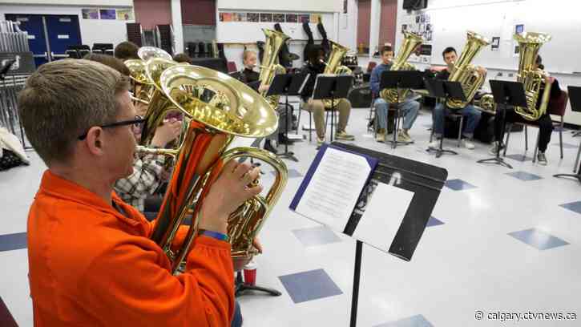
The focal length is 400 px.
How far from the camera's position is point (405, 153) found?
5.29 metres

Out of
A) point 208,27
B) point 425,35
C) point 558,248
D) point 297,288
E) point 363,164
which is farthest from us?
point 208,27

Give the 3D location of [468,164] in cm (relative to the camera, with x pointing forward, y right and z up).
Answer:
(482, 213, -1)

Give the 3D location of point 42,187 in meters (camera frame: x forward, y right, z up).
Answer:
(0.93, -0.57, -0.06)

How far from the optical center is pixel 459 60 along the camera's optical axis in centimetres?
533

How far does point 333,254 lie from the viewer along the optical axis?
107 inches

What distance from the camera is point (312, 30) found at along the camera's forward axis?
12445 mm

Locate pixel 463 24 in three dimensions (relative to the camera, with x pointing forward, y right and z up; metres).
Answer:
(8.45, 3.63, 2.91)

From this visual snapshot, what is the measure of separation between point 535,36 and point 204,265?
5123mm

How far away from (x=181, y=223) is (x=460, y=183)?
3.63 m

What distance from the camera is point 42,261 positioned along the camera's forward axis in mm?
825

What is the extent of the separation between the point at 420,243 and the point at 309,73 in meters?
3.21

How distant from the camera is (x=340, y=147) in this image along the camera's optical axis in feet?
4.84

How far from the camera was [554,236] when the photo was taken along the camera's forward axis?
301 centimetres

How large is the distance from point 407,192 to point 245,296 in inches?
51.8

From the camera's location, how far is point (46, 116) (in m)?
0.87

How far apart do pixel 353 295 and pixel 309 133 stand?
4.69m

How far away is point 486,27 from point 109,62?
7.94 metres

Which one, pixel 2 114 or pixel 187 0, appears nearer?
pixel 2 114

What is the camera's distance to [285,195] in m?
3.81

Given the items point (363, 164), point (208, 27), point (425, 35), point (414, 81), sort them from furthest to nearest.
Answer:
1. point (208, 27)
2. point (425, 35)
3. point (414, 81)
4. point (363, 164)

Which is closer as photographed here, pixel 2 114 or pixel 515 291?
pixel 515 291

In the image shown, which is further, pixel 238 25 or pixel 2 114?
pixel 238 25
